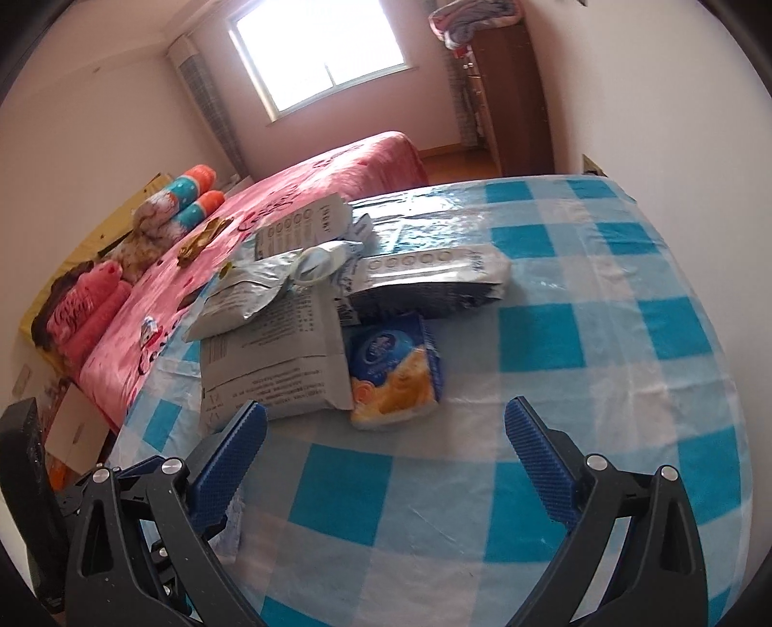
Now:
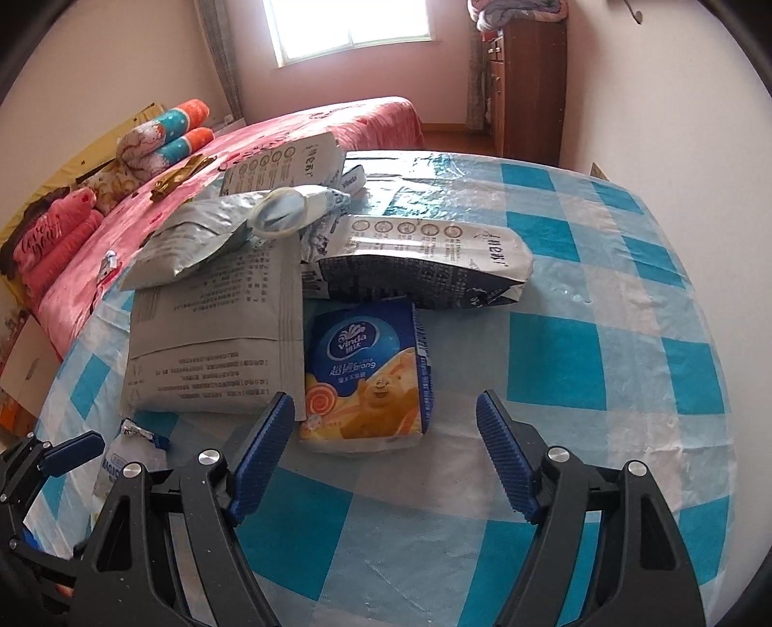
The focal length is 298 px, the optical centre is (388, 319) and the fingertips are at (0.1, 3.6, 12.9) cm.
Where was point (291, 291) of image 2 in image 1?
[330, 320]
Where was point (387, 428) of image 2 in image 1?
[411, 401]
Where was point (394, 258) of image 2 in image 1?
[402, 285]
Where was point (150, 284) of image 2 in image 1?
[219, 331]
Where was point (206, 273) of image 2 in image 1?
[264, 317]
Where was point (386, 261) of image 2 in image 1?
[396, 288]
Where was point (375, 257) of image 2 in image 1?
[388, 287]
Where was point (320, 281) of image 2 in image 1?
[351, 311]
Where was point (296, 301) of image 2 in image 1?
[335, 327]
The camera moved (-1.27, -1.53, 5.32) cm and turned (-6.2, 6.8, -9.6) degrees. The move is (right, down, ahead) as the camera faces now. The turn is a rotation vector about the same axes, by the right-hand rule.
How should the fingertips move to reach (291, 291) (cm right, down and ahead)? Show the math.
Match in image 1: (330, 320)
Lens distortion: too large to triangulate
Depth ≈ 14.4 cm
Right of the camera ≈ -4.9 cm
Down from the camera ≈ -1.4 cm
Offset = (right, down, depth) − fingertips = (-4.9, -1.4, 14.4) − (0.1, 3.6, 12.9) = (-5.0, -5.0, 1.5) cm
Would the fingertips close on that exact spot? no
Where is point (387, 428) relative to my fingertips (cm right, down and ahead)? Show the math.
Match in image 1: (411, 401)
Lens distortion: small
Without the rotation = (411, 401) rotated by (6.2, -6.8, 9.6) degrees = (365, 367)
Parallax in y = 367 − 428 = -61 px
Pixels from centre = 367 − 319 = 48 px
Depth = (focal length × move down − pixels from centre × move ahead) / parallax = (298 × (-1.53) − 48 × 5.32) / (-61) = (-455.94 − 255.36) / (-61) = -711.3 / (-61) = 11.7 cm
Right of the camera ≈ 0.0 cm
Down from the camera ≈ 4.5 cm
Offset = (right, down, depth) − fingertips = (0.0, 4.5, 11.7) − (0.1, 3.6, 12.9) = (-0.1, 0.9, -1.2) cm
Would the fingertips close on that exact spot? yes
